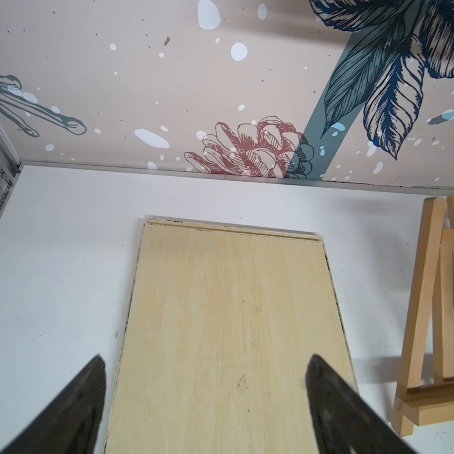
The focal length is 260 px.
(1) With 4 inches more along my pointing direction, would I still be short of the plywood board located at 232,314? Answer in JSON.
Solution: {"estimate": true}
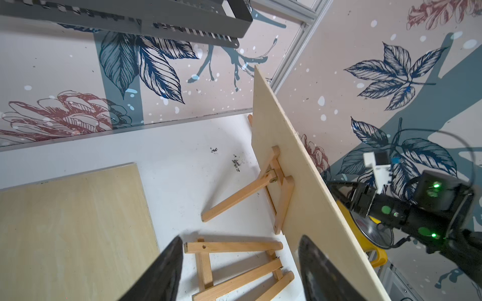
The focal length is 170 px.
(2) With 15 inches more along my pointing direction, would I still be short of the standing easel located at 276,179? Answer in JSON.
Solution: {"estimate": false}
